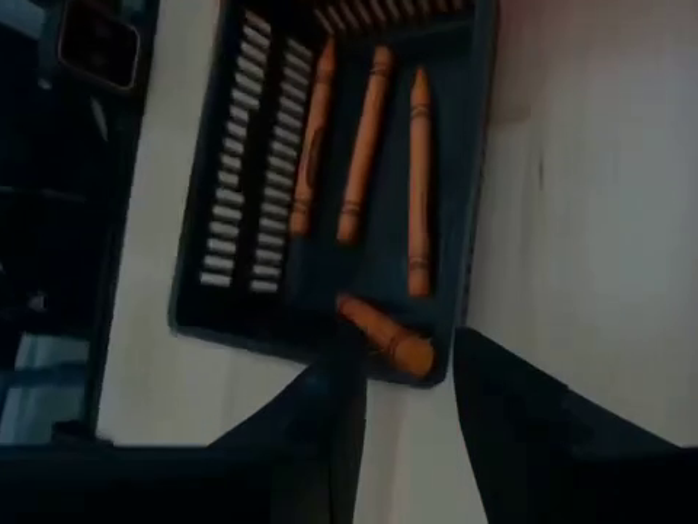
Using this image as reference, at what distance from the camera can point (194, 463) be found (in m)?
0.036

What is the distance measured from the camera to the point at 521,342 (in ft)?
0.524

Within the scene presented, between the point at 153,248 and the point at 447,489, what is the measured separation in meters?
0.208

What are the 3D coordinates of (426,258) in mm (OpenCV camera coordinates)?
(29, -1, 176)

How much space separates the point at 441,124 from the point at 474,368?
0.126m

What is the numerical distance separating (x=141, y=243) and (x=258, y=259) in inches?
4.68

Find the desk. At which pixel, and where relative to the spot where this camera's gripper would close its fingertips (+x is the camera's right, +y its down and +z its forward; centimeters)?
(655, 205), offset (8.0, -3.7, 3.4)

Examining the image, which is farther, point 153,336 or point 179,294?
point 153,336

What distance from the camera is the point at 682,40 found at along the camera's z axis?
0.145 m

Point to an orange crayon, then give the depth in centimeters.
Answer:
(388, 335), 14.7 centimeters

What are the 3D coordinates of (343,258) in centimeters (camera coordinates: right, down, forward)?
(-0.2, -0.2, 20.4)

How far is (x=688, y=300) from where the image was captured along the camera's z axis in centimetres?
13.5

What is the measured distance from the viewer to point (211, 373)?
24.0 centimetres

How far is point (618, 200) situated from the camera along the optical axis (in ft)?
0.488

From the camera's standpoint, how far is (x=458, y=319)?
0.131 meters

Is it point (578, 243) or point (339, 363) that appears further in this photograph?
point (578, 243)

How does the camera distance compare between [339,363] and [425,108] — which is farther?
[425,108]

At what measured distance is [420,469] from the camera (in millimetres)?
173

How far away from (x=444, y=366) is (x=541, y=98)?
10.6 centimetres
